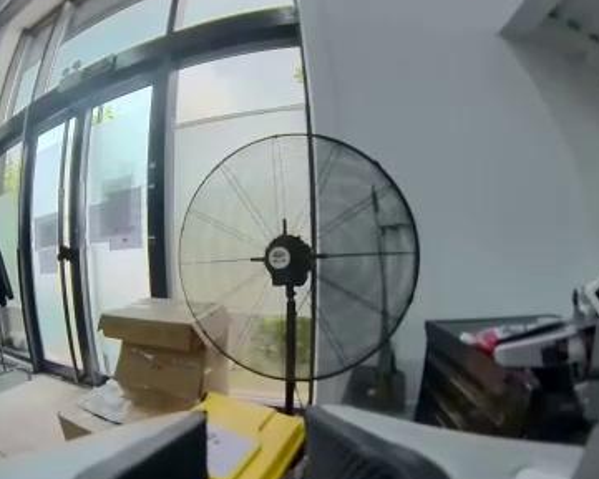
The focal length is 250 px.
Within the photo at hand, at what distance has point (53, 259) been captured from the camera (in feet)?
4.751

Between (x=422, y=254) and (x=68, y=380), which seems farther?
(x=68, y=380)

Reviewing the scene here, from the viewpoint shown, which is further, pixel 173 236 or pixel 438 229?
pixel 173 236

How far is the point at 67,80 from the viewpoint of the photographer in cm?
143.2

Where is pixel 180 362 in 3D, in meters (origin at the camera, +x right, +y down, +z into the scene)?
(-0.495, 0.514, 0.888)

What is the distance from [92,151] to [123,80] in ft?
1.955

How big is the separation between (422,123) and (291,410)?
1.335 m

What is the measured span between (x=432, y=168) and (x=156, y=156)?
1517 millimetres

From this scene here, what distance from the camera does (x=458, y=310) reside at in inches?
41.00

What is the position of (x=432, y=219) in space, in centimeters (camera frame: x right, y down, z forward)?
(57.3, -9.7, 107.2)

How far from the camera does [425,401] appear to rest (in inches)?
27.90

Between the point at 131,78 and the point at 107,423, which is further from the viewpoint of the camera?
the point at 131,78

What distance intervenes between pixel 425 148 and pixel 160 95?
1604 mm

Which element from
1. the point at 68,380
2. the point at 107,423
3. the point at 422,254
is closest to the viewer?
the point at 107,423

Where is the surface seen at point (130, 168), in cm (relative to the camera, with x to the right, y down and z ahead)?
(-112.3, -53.7, 147.5)

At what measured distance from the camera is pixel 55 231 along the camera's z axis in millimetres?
1462

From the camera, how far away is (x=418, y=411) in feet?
2.419

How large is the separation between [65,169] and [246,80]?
60.79 inches

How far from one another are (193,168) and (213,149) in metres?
0.167

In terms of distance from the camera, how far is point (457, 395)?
540 mm

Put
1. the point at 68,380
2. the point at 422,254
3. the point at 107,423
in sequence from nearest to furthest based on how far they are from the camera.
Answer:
the point at 107,423 → the point at 422,254 → the point at 68,380

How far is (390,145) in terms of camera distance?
1.096 meters

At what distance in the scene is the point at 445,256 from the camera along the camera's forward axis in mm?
1060
